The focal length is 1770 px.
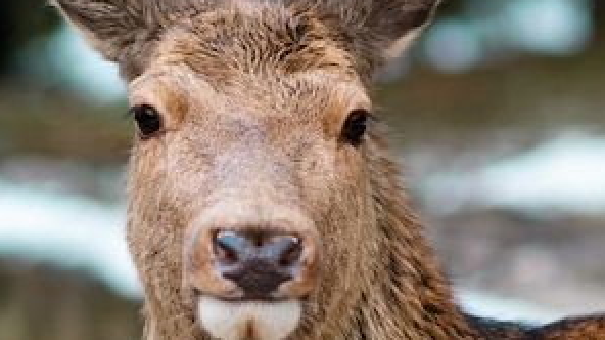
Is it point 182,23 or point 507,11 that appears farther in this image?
point 507,11

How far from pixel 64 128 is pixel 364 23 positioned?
10502 mm

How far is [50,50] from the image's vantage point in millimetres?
27362

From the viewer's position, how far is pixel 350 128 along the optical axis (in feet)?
14.1

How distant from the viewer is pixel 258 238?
12.2 ft

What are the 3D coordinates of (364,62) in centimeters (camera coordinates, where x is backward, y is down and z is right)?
(-464, -28, 16)

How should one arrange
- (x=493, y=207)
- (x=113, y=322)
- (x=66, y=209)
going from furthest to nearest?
1. (x=493, y=207)
2. (x=66, y=209)
3. (x=113, y=322)

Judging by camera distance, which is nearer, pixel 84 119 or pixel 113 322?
pixel 113 322

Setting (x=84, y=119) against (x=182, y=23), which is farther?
(x=84, y=119)

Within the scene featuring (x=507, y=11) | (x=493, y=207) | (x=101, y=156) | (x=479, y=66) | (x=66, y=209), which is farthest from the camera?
(x=507, y=11)

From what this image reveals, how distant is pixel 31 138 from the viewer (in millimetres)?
14487

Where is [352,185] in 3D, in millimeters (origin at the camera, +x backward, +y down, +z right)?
(-4240, 37, 119)

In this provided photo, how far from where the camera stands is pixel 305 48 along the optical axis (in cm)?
441

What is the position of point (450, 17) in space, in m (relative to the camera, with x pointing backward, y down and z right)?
(-19.37, -1.64, 1.60)

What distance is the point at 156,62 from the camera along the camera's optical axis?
4.44 metres

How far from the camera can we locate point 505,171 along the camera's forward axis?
12.2m

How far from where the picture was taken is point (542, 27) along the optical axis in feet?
81.4

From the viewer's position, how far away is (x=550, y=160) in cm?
1220

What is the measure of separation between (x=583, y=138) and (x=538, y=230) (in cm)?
255

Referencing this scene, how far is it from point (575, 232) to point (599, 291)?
2523mm

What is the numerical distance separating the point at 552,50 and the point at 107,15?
43.5ft

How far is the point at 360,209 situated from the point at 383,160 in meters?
0.34

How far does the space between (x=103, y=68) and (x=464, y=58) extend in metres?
7.96
